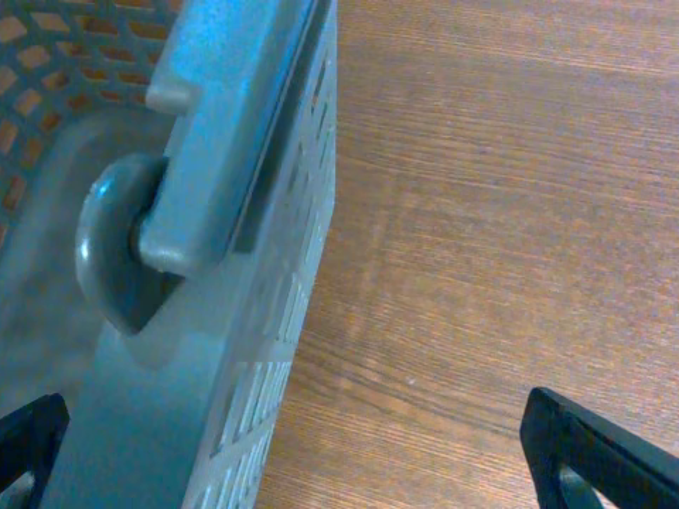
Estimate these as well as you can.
Please report the distance between the fingertips and the grey basket at (x=4, y=89).
0.343 m
